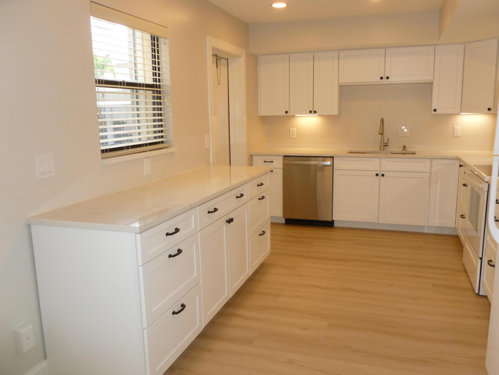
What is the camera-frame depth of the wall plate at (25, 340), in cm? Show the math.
Opposite edges: (22, 325), (26, 351)
True size across the view ≈ 12.8 cm
Apparent size = √((26 − 22)² + (351 − 325)²) = 26 px
Focal length ≈ 400 px
Distance from the camera = focal length × true size ÷ apparent size = 400 × 12.8 ÷ 26 = 196.9 cm
